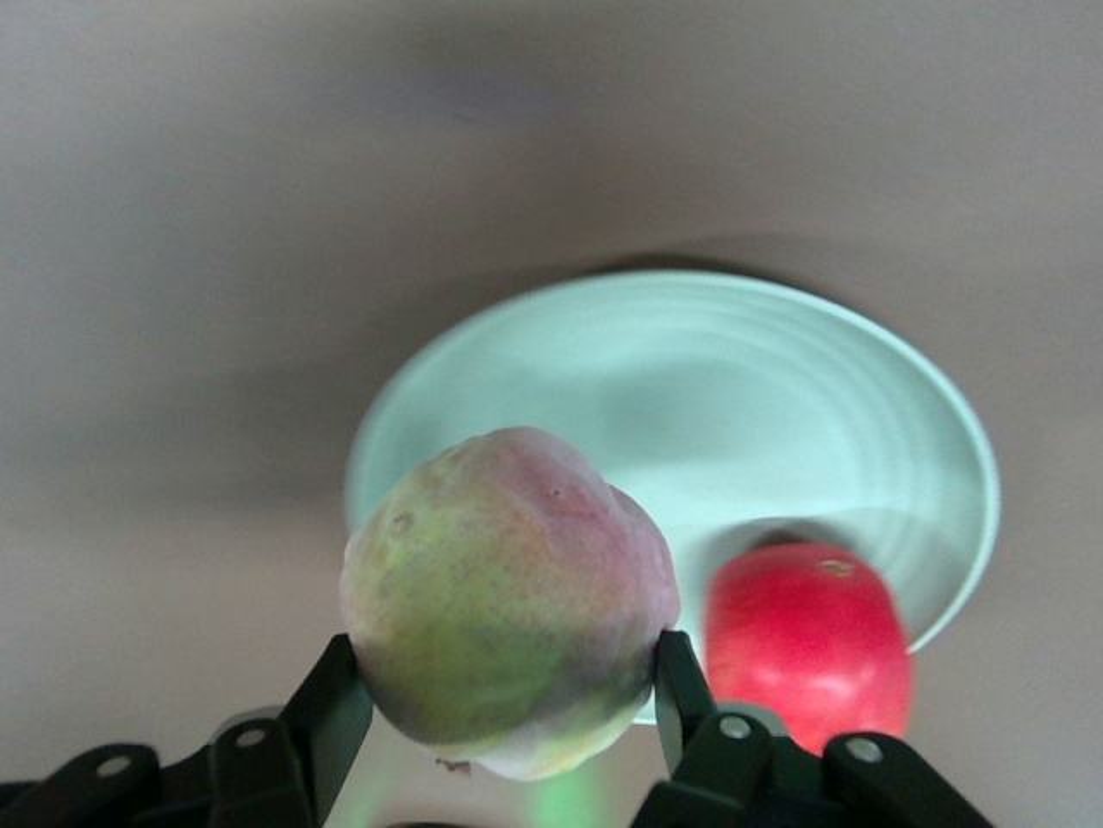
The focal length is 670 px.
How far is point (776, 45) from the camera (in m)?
0.168
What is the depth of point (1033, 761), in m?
0.339
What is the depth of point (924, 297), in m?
0.202
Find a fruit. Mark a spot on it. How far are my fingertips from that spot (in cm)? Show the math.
Where the fingertips would meet: pixel (511, 659), depth ≈ 16.4 cm
Fruit: pixel (510, 594), depth ≈ 13.4 cm
Ahead = object depth - fingertip depth = 13.4 - 16.4 = -3.0 cm
Right of the fingertips ≈ 0.2 cm
Down from the fingertips ≈ -2.4 cm
Straight-line distance = √(ahead² + right² + down²) = √((-3.0)² + 0.2² + (-2.4)²) = 3.8 cm
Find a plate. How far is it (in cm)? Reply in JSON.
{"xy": [760, 414], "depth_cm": 23.0}
